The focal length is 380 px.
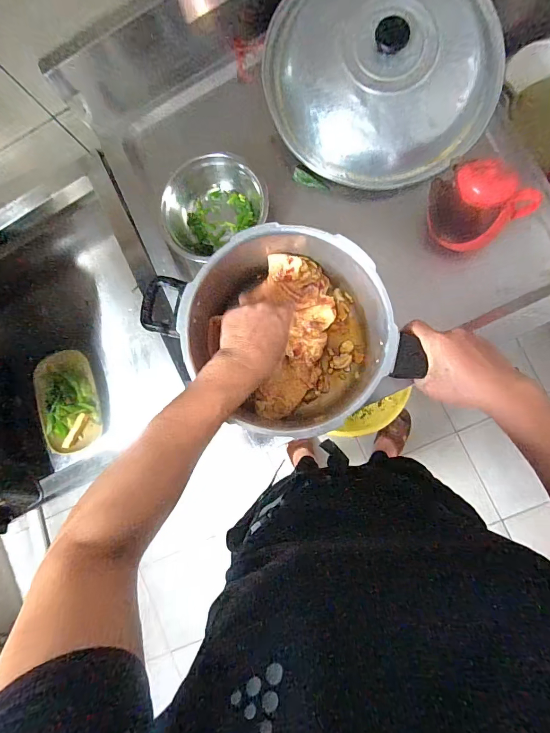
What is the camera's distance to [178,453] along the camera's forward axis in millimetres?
339

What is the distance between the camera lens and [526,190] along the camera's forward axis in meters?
0.447

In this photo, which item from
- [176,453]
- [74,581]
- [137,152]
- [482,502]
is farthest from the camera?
[482,502]

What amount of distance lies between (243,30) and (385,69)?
0.251 meters

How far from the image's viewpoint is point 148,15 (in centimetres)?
55.4

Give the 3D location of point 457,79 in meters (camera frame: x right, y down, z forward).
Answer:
(0.250, -0.394, 0.510)

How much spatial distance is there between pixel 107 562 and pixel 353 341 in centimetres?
40.7

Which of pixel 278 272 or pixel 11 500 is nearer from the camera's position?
pixel 278 272

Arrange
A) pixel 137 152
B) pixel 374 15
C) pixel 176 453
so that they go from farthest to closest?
pixel 137 152
pixel 374 15
pixel 176 453

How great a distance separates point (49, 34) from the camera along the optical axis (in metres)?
0.520

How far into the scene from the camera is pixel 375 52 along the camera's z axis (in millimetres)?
501

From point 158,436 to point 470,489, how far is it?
126.1 cm

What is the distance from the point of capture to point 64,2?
19.93 inches

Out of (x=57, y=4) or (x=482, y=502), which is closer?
(x=57, y=4)

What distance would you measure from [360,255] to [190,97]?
0.458m

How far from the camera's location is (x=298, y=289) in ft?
1.667

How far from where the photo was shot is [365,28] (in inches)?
19.48

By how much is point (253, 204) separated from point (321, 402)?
1.059 ft

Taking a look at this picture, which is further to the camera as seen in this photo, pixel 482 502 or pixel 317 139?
pixel 482 502

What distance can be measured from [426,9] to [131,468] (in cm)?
67.4

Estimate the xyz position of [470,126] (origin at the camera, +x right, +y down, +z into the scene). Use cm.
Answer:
(29.0, -35.7, 55.4)

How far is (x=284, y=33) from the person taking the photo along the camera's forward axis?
20.96 inches

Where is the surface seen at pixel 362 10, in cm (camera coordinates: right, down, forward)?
(11.6, -47.0, 49.1)
